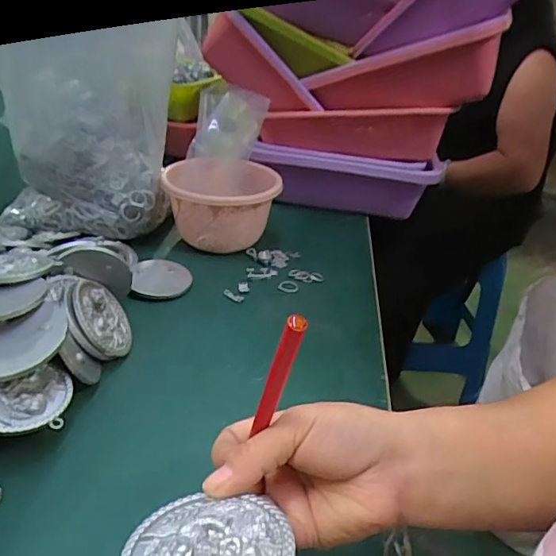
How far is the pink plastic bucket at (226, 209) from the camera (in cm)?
65.6
